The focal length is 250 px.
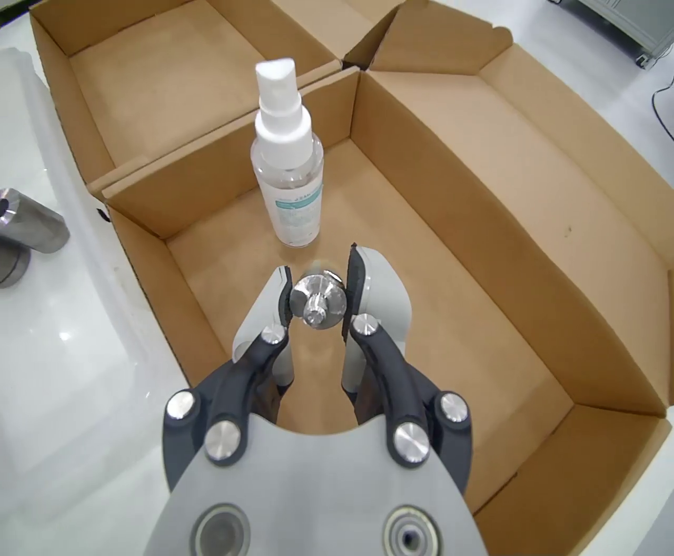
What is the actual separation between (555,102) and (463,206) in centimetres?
22.6

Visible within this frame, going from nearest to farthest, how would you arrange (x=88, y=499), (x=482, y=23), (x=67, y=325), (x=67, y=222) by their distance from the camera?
(x=67, y=222) → (x=88, y=499) → (x=67, y=325) → (x=482, y=23)

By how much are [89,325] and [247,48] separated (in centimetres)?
34.0

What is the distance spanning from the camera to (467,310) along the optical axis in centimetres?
20.6

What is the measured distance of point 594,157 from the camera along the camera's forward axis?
0.817 ft

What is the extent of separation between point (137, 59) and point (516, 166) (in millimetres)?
429

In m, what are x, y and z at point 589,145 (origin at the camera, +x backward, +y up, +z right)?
(-0.251, 0.134, 0.289)

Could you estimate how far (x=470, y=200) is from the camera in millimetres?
180

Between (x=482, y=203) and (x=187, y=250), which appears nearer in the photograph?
(x=482, y=203)

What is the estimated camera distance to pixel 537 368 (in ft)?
0.630

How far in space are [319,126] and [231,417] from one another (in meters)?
0.224

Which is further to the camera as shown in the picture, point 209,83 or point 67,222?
point 209,83

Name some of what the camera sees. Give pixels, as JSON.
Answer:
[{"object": "clear spray bottle", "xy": [289, 158]}]

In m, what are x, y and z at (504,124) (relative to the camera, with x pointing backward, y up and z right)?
(-0.232, 0.138, 0.171)

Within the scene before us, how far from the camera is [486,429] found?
178 millimetres

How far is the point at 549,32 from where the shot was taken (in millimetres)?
1374

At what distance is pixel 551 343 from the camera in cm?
17.9

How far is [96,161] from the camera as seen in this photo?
19.9 cm
